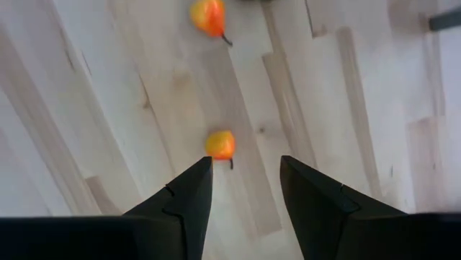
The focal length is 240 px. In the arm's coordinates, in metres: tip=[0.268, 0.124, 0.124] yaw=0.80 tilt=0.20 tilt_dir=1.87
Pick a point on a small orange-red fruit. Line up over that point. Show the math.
Small orange-red fruit: at (220, 144)
Going straight down, the gripper lands at: (228, 122)
Error right in the picture ≈ -0.009 m
Error up in the picture ≈ -0.017 m
Picture right, in the arm's axes = (cos(yaw), sin(yaw)) = (cos(0.80), sin(0.80)) = (0.697, 0.717)
Picture up, in the arm's axes = (-sin(yaw), cos(yaw)) = (-0.717, 0.697)
Move = error right × picture right + error up × picture up = -0.009 × (0.697, 0.717) + (-0.017) × (-0.717, 0.697) = (0.006, -0.018) m
Target = tip + move = (0.268, 0.124) + (0.006, -0.018) = (0.274, 0.106) m
Length of the move = √(0.006² + (-0.018)²) = 0.019 m
Lined up already (within 0.02 m)? 0.019 < 0.02, so yes
